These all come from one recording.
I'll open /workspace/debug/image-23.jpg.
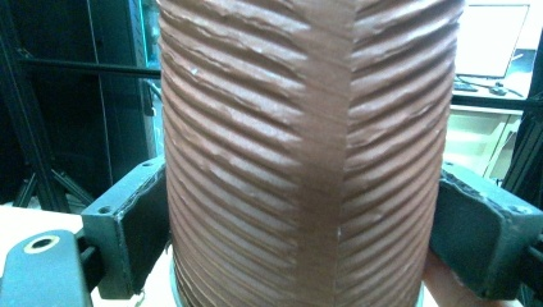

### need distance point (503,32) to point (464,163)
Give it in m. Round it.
roughly 0.7 m

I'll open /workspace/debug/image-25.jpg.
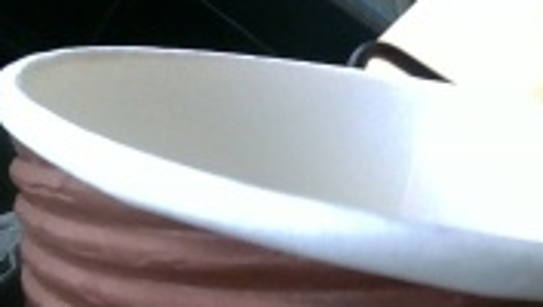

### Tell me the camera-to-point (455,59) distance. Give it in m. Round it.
It's 0.4 m away.

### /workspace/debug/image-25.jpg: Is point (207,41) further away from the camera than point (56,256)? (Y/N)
Y

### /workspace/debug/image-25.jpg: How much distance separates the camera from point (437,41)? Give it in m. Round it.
0.5 m or so.

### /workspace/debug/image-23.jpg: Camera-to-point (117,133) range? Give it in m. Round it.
Its depth is about 1.3 m.

